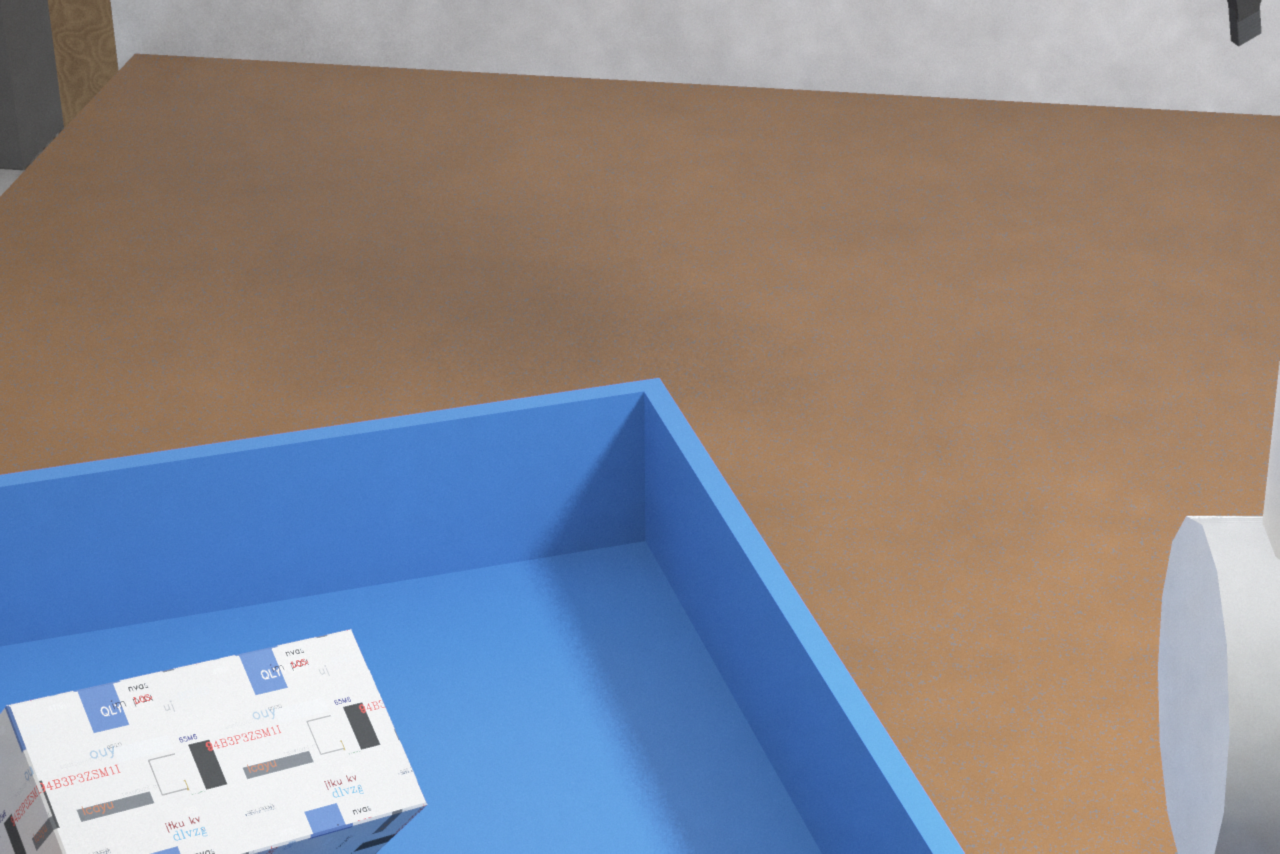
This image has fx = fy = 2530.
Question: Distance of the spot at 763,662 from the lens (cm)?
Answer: 92.2 cm

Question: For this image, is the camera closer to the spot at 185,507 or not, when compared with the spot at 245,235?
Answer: yep

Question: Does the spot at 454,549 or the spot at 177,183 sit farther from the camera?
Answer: the spot at 177,183

